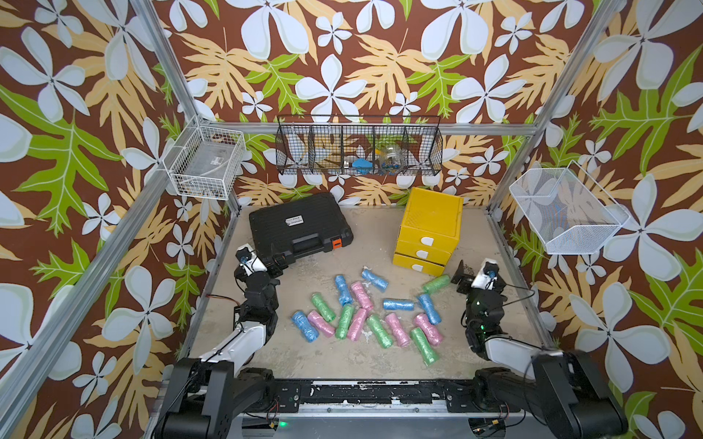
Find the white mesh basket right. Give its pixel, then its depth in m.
(569, 212), 0.830 m
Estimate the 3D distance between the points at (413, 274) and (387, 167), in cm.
40.6
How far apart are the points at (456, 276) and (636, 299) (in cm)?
39.3
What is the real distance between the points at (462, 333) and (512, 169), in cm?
68.8
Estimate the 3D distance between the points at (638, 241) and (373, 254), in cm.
73.5
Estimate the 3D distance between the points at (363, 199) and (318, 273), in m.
0.421
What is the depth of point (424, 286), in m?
0.963
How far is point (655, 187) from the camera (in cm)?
58.8
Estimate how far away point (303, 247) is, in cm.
103.4
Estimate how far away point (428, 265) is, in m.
0.957
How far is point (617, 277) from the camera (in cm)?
67.1
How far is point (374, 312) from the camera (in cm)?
92.1
